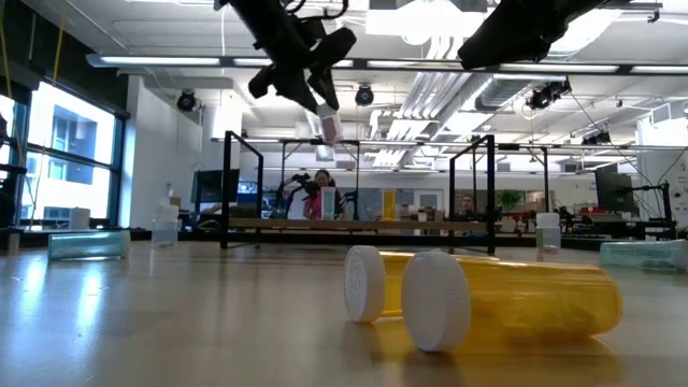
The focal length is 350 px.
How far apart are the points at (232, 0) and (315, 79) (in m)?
0.141
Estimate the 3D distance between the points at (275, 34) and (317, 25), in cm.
9.6
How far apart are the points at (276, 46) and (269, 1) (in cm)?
5.5
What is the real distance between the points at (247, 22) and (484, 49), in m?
0.302
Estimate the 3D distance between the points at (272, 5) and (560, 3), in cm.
33.3
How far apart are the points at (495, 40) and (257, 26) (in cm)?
29.7
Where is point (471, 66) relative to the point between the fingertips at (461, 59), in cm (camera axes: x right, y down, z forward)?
1.5, 0.3, 1.2
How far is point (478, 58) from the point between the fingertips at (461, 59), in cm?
2.5
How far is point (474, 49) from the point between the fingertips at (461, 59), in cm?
2.9
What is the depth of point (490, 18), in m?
0.351
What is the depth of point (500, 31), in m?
0.351
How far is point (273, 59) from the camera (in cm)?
49.7
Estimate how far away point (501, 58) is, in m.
0.398
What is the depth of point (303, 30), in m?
0.501
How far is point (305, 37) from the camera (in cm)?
51.4
